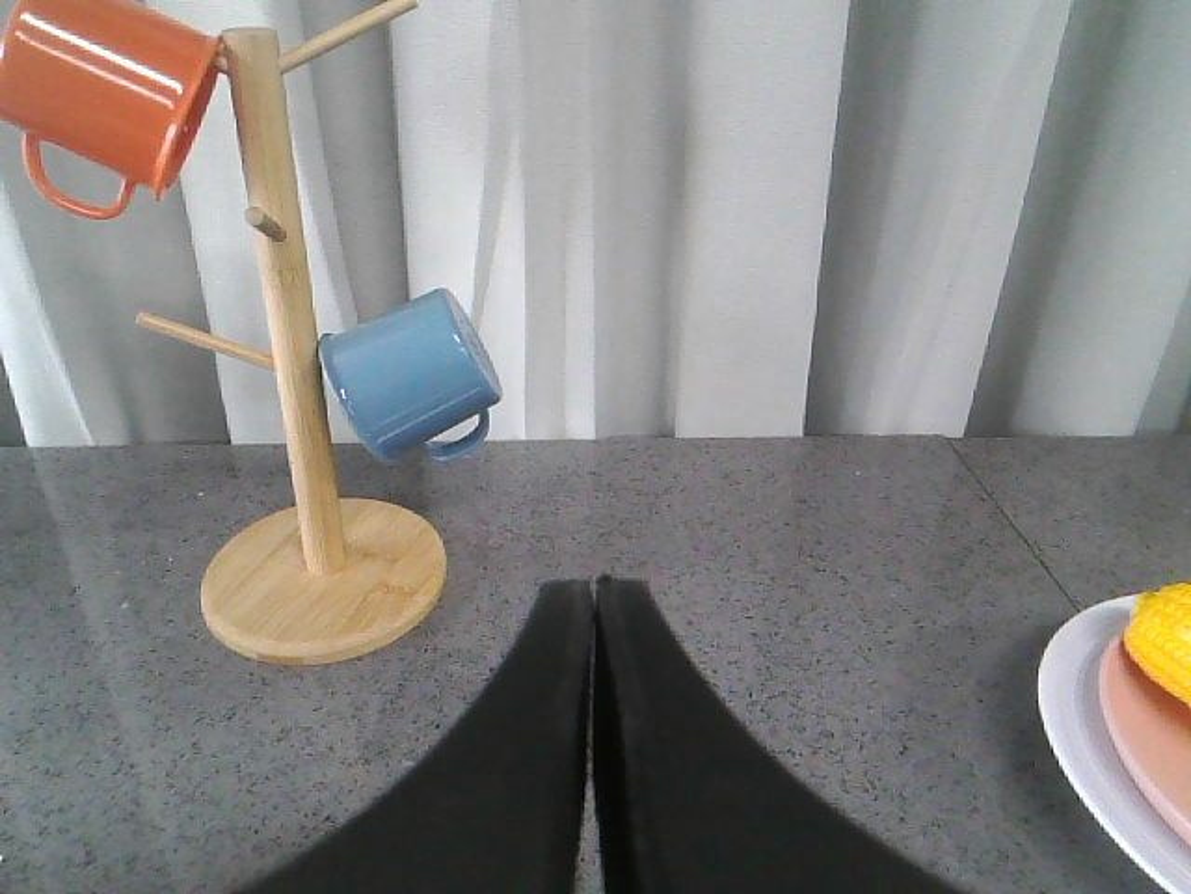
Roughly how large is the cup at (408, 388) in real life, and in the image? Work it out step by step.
Physical span ≈ 7.6 cm
Edge pixels: (346, 414), (487, 356)
Span in the image = √((487 − 346)² + (414 − 356)²) = 152 px
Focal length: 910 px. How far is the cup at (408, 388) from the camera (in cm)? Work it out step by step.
Distance from the camera = focal length × physical span ÷ span in the image = 910 × 7.6 ÷ 152 = 45.5 cm
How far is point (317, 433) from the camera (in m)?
0.477
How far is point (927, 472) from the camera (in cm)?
64.2
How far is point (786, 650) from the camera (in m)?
0.487
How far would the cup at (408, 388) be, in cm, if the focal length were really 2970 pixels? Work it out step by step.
Distance from the camera = focal length × physical span ÷ span in the image = 2970 × 7.6 ÷ 152 = 148.5 cm
